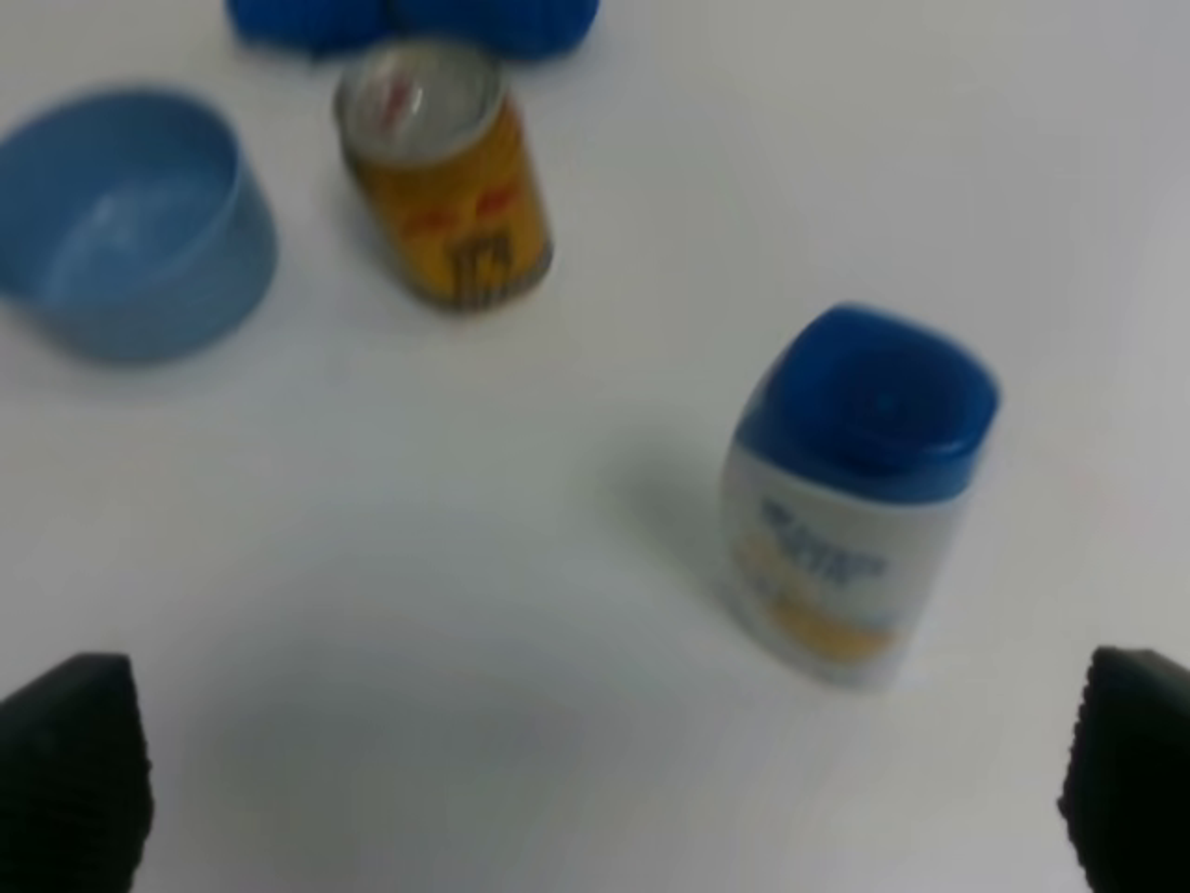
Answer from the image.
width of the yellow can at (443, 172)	6.0cm
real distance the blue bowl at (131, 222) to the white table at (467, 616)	24.2cm
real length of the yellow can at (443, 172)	10.0cm
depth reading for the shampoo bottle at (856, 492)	23.9cm
